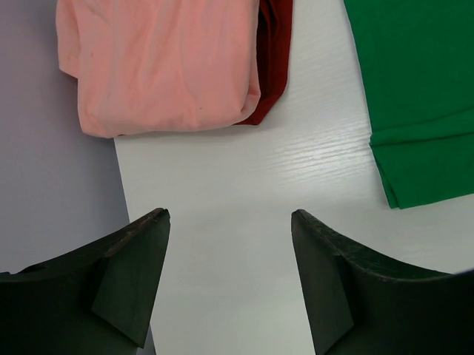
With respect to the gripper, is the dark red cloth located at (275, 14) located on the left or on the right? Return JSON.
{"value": "right"}
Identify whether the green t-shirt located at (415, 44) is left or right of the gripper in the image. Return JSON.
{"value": "right"}
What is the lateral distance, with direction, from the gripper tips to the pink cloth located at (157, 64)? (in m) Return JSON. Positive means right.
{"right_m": -0.071}
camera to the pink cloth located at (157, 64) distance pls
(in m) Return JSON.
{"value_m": 0.275}
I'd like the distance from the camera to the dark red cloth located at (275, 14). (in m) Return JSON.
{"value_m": 0.258}
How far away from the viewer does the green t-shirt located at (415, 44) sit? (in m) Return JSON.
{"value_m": 0.225}
